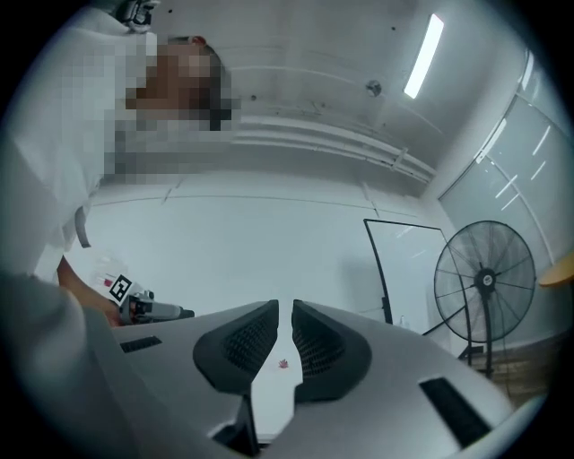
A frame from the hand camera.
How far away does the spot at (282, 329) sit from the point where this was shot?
79.4 cm
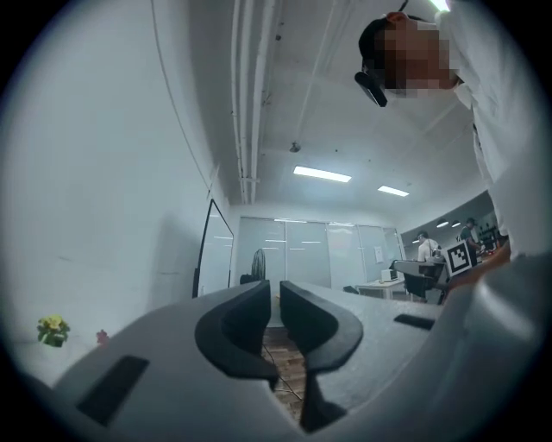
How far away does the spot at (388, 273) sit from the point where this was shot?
241.8 cm
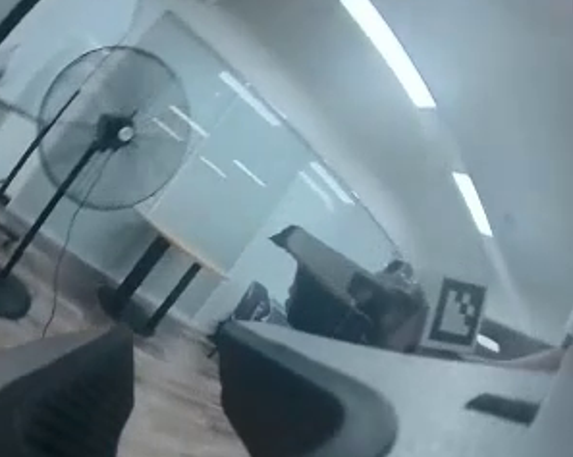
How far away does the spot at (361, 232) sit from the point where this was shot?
434.6 cm
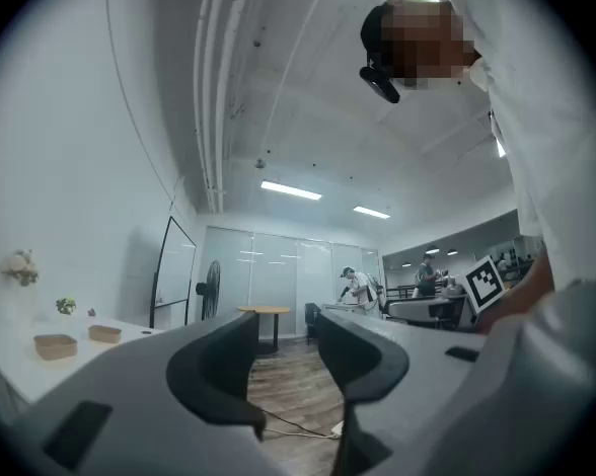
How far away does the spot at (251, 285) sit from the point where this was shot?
322.6 cm
